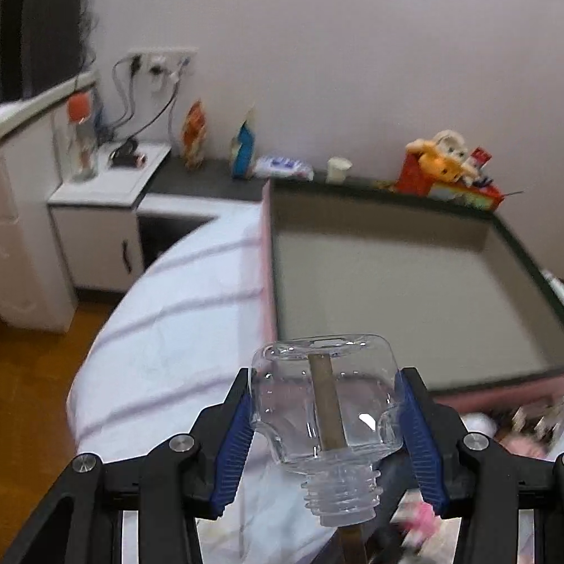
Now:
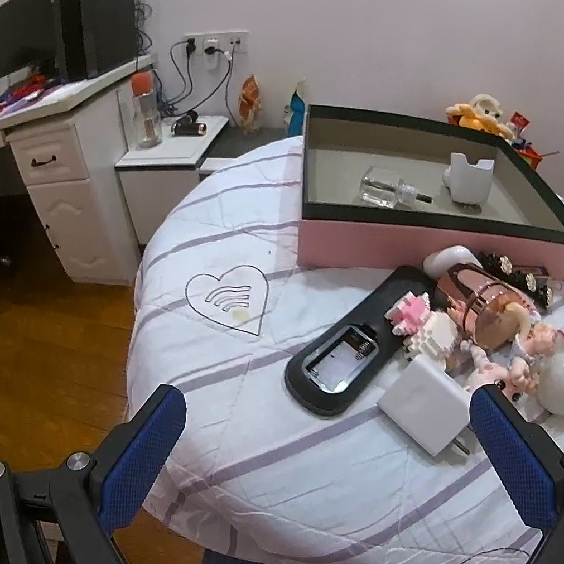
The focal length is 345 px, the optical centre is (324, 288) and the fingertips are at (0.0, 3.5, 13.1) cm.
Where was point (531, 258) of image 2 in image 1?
[539, 393]
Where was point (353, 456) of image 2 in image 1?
out of view
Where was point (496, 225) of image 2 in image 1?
[511, 381]
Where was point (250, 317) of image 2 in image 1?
[226, 533]
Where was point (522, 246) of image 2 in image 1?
[534, 389]
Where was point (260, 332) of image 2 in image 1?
[244, 550]
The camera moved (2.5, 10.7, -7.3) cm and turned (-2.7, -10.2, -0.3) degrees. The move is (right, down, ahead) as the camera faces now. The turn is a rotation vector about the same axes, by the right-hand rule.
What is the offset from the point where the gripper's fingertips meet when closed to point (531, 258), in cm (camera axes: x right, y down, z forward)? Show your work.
In image 1: (539, 393)
Lens distortion: too large to triangulate
Depth by eye ≈ 27.9 cm
Right of the camera ≈ 19.3 cm
Down from the camera ≈ -2.8 cm
Offset = (right, down, depth) - fingertips = (19.3, -2.8, 27.9) - (0.0, 3.5, 13.1) = (19.3, -6.3, 14.8) cm
Would closing now pinch that exact spot? no
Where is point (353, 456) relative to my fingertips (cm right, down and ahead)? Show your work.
In image 1: out of view, so can't triangulate
Depth by eye ≈ 17.7 cm
Right of the camera ≈ 1.6 cm
Down from the camera ≈ 9.4 cm
Offset = (right, down, depth) - fingertips = (1.6, 9.4, 17.7) - (0.0, 3.5, 13.1) = (1.6, 5.9, 4.6) cm
Would closing now pinch that exact spot? no
